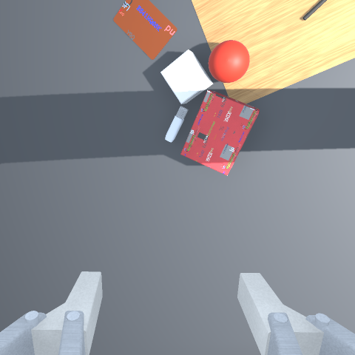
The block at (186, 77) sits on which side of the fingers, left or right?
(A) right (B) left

A

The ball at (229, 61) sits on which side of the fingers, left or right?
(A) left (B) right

B

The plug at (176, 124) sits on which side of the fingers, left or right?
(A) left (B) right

B

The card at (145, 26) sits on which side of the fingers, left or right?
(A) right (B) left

B

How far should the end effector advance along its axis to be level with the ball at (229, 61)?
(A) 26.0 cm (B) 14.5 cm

A

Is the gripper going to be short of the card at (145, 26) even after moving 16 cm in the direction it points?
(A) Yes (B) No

A

